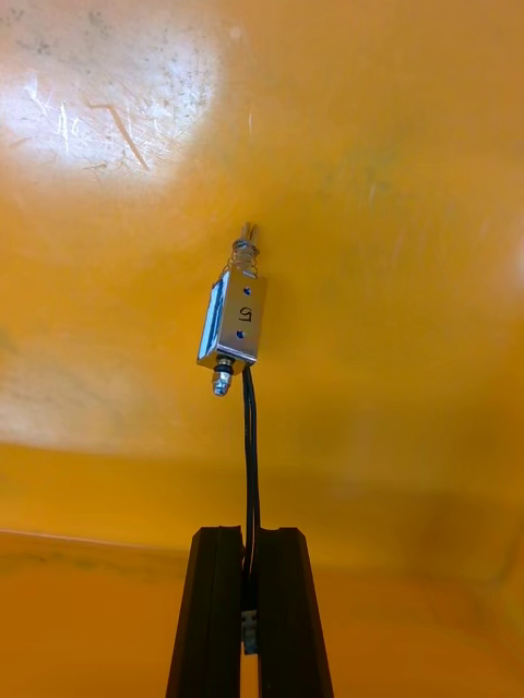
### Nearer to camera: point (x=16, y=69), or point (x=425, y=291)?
Of point (x=16, y=69) and point (x=425, y=291), the shallower in depth is point (x=16, y=69).

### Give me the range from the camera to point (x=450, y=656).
The camera's distance to point (x=450, y=656) comes out to 0.187m.

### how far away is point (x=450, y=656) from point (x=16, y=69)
As the crow flies, point (x=16, y=69) to point (x=450, y=656) is 0.282m.

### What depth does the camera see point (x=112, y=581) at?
Seen from the camera, point (x=112, y=581) lies at a depth of 0.191m.

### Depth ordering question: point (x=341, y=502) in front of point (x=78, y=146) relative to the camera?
no

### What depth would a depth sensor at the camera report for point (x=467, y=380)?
Point (x=467, y=380) is at a depth of 0.180m.

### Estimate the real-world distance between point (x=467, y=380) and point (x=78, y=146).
The distance from point (x=467, y=380) to point (x=78, y=146) is 0.175m.

